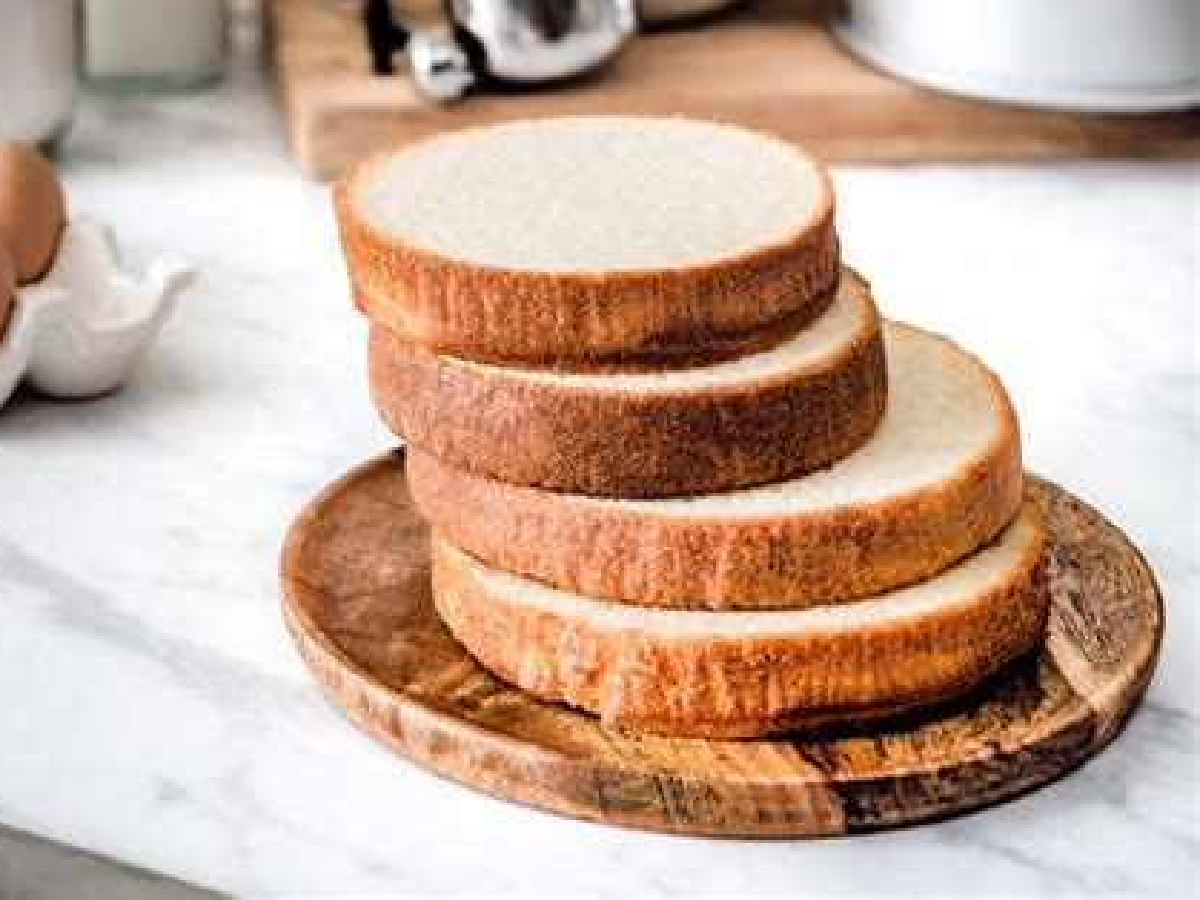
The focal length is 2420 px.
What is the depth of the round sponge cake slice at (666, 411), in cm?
93.1
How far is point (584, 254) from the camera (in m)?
0.980
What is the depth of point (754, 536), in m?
0.921
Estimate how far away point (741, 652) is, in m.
0.908
